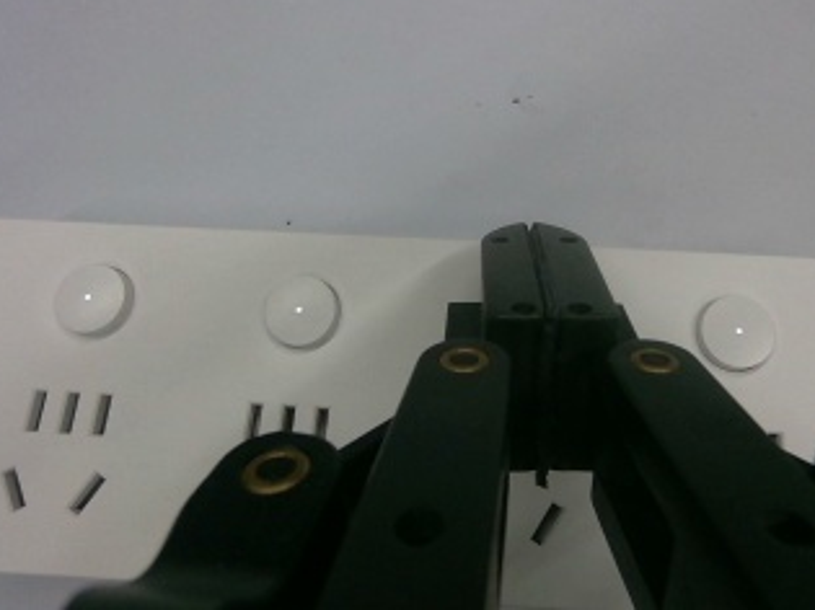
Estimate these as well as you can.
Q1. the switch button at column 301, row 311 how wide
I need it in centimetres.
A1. 1.4 centimetres.

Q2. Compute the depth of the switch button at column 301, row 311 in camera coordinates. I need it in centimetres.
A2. 11.1 centimetres.

